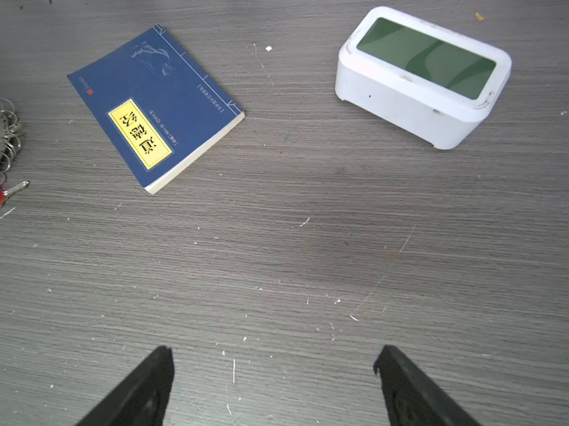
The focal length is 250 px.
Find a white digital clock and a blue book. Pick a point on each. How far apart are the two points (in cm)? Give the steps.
White digital clock: pixel (421, 75), depth ≈ 20.9 cm
Blue book: pixel (164, 113), depth ≈ 27.8 cm
Gap across the image ≈ 25.0 cm
Depth gap = 27.8 - 20.9 = 6.9 cm
Total distance = √(gap across the image² + depth gap²) = √(25.0² + 6.9²) = 25.9 cm
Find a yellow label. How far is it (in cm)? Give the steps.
Pixel: (150, 146)
Opposite edges: (128, 141), (150, 125)
Apparent size = √((150 - 128)² + (141 - 125)²) = 27 px
True size ≈ 2.9 cm
Distance = focal length × true size / apparent size = 250 × 2.9 / 27 = 26.9 cm
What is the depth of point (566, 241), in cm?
20.5
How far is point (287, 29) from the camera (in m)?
0.31
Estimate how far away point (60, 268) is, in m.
0.26
